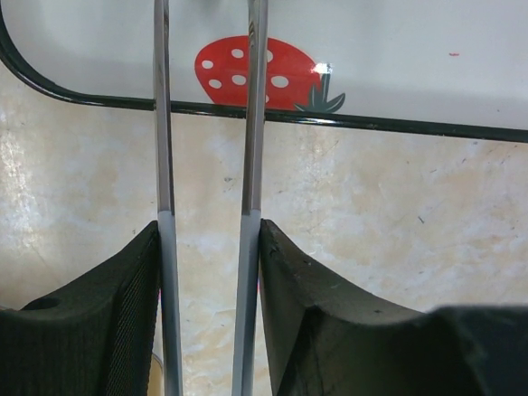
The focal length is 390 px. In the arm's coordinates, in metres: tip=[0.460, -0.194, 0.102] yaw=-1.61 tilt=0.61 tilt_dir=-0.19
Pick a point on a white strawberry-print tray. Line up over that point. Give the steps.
White strawberry-print tray: at (442, 50)
Going straight down, the gripper lands at: (196, 176)
Error right in the picture ~ 0.134 m
Error up in the picture ~ 0.070 m
Picture right, in the arm's axes = (cos(yaw), sin(yaw)) = (cos(-1.61), sin(-1.61)) = (-0.039, -0.999)
Picture up, in the arm's axes = (-sin(yaw), cos(yaw)) = (0.999, -0.039)
Move = error right * picture right + error up * picture up = 0.134 * (-0.039, -0.999) + 0.070 * (0.999, -0.039) = (0.065, -0.137) m
Target = tip + move = (0.460, -0.194) + (0.065, -0.137) = (0.525, -0.331) m
Distance to move = sqrt(0.065**2 + (-0.137)**2) = 0.152 m
Lined up before moving (within 0.02 m)? 0.152 >= 0.02, so no
